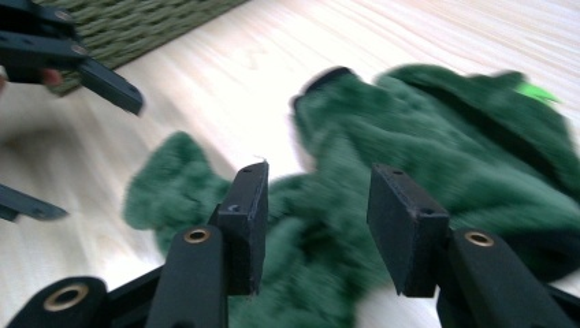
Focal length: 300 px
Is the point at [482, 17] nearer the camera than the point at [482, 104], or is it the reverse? Should be the point at [482, 104].
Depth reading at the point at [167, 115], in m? Around 0.244 metres.
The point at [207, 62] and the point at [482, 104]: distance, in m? I get 0.223 metres.
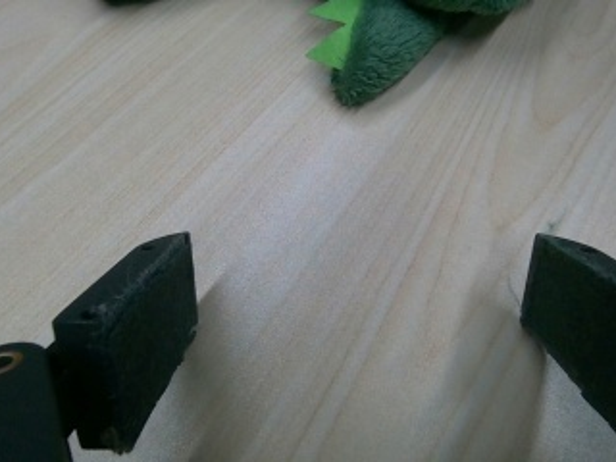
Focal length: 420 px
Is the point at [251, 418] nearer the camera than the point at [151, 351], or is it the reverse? Should be the point at [151, 351].
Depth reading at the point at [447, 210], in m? Around 0.117 metres.
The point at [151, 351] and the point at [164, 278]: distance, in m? I get 0.013 metres.
